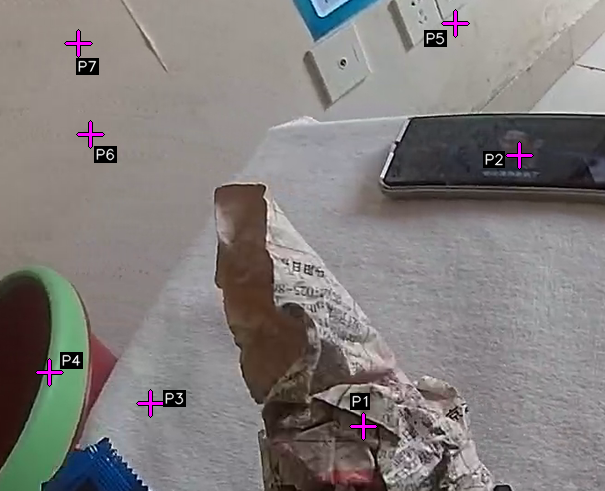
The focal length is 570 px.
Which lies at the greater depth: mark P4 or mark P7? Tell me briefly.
Mark P7 is the more distant one.
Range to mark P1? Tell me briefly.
4.0 inches from the camera.
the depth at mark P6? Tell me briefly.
22.8 inches.
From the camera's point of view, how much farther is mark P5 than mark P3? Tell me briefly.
Estimated 23.1 inches.
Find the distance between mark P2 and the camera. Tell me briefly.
That's 12.2 inches.
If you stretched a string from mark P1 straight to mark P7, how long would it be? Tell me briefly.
Roughly 22.1 inches.
